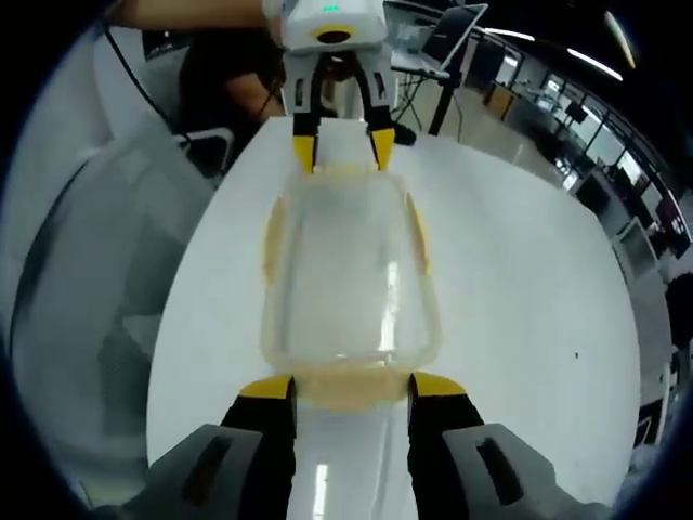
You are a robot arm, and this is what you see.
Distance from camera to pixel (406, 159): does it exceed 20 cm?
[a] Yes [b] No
a
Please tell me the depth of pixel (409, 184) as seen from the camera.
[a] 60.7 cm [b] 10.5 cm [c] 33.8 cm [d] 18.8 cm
c
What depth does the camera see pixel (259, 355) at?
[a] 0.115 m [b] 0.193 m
b
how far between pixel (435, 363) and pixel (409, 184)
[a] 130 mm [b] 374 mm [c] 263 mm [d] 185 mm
c
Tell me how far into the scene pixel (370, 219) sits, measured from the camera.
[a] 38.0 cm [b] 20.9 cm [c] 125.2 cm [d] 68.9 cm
b
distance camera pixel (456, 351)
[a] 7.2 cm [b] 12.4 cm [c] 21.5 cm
c
